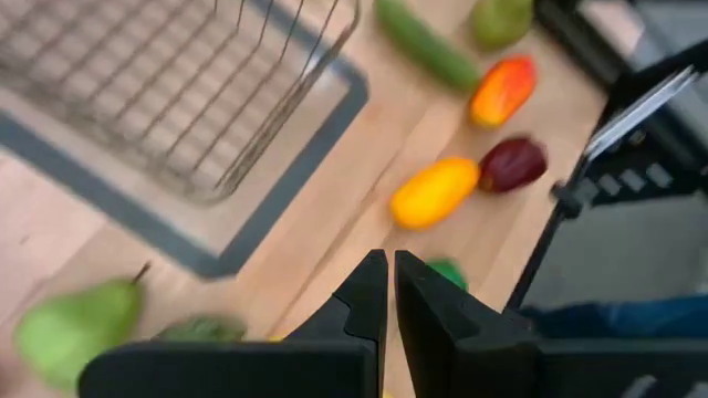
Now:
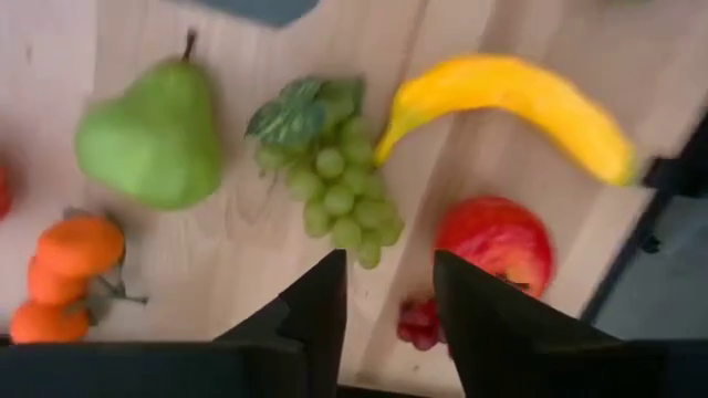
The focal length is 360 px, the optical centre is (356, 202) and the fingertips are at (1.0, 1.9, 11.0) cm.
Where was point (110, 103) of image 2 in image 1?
[63, 298]
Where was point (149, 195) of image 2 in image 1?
[55, 371]
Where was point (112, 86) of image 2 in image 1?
[70, 281]
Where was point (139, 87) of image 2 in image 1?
[91, 294]
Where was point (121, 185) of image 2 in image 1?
[36, 360]
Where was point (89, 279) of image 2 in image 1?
out of view
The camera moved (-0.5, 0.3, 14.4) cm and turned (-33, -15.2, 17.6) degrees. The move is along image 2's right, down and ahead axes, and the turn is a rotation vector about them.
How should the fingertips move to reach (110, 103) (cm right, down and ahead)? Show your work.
In image 1: (63, 298)
Lens distortion: small
Without the rotation = (63, 298) rotated by (33, 15.2, -17.6) degrees = (208, 146)
Disparity in x = 208 - 110 = 98 px
Pixels from centre = 208 - 356 = -148 px
Depth = (focal length * move right - pixels from centre * move ahead) / disparity = (360 * (-0.5) - (-148) * 14.4) / 98 = (-180 - (-2131.2)) / 98 = 1951.2 / 98 = 19.9 cm
Right of the camera ~ -13.9 cm
Down from the camera ~ -5.6 cm
Offset = (right, down, depth) - fingertips = (-13.9, -5.6, 19.9) - (1.0, 1.9, 11.0) = (-14.9, -7.5, 8.9) cm
Is that point where the fingertips would close? no
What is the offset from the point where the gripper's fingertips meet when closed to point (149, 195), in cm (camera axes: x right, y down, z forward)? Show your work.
In image 1: (55, 371)
Lens distortion: small
Without the rotation = (55, 371) rotated by (33, 15.2, -17.6) degrees = (234, 196)
Disparity in x = 234 - 149 = 85 px
Pixels from centre = 234 - 356 = -122 px
Depth = (focal length * move right - pixels from centre * move ahead) / disparity = (360 * (-0.5) - (-122) * 14.4) / 85 = (-180 - (-1756.8)) / 85 = 1576.8 / 85 = 18.6 cm
Right of the camera = (x - centre x) * depth / focal length = (149 - 356) * 18.6 / 360 = -10.7 cm
Down from the camera = (y - centre y) * depth / focal length = (195 - 202) * 18.6 / 360 = -0.4 cm
Offset = (right, down, depth) - fingertips = (-10.7, -0.4, 18.6) - (1.0, 1.9, 11.0) = (-11.7, -2.3, 7.6) cm
Is that point where the fingertips would close? no
